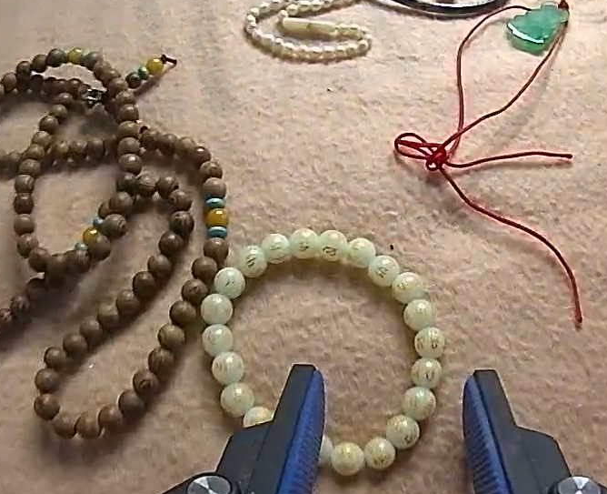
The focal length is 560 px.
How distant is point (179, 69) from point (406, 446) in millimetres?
137

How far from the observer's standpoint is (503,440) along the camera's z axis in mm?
87

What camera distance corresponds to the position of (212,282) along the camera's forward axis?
14.3 cm

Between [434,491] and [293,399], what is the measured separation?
4.5 centimetres

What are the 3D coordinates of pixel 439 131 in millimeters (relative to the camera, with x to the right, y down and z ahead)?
(40, -35, 163)

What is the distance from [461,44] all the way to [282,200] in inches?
3.37

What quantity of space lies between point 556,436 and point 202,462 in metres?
0.09

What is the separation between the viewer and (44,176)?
163 mm

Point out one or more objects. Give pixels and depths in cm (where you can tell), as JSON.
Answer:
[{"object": "pearl necklace", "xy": [296, 33]}, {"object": "green pendant", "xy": [537, 28], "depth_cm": 18.3}, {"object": "pale green bead bracelet", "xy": [423, 342]}, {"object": "red cord", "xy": [432, 151]}, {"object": "dark bangle", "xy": [435, 4]}]

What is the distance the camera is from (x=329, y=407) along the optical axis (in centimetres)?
12.9

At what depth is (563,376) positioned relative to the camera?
12.8cm

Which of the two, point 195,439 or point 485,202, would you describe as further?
point 485,202

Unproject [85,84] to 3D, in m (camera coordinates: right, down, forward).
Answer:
(-0.077, -0.056, 0.180)

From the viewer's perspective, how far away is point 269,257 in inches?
5.68

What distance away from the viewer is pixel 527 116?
16.5cm

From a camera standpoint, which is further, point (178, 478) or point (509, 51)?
point (509, 51)

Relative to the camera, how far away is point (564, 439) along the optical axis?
0.399 feet

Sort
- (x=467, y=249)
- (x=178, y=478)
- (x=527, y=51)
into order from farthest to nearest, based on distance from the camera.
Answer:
(x=527, y=51) > (x=467, y=249) > (x=178, y=478)
